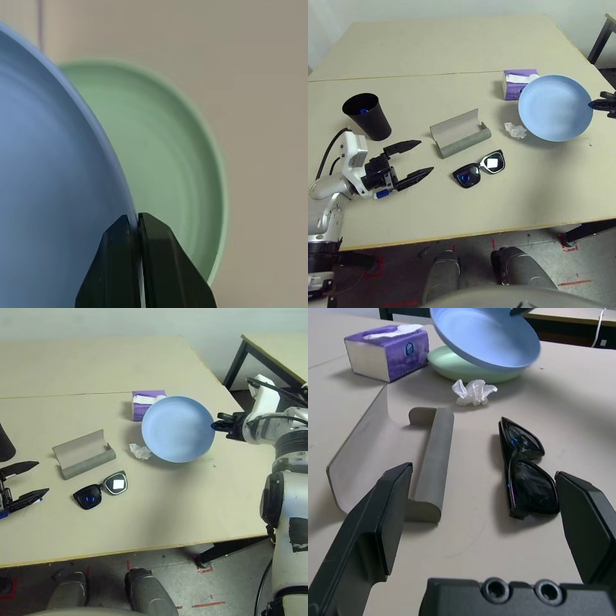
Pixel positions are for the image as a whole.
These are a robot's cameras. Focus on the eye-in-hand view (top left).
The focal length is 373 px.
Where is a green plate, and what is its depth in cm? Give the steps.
Location: (175, 163)
Opposite edges: (113, 61), (220, 259)
Size in the image = √((220 - 113)² + (259 - 61)²) = 225 px
Real size ≈ 13.0 cm
Distance from the camera = focal length · real size / size in the image = 373 · 13.0 / 225 = 21.6 cm
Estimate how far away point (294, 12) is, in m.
0.22
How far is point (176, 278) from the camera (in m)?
0.10
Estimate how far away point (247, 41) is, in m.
0.23
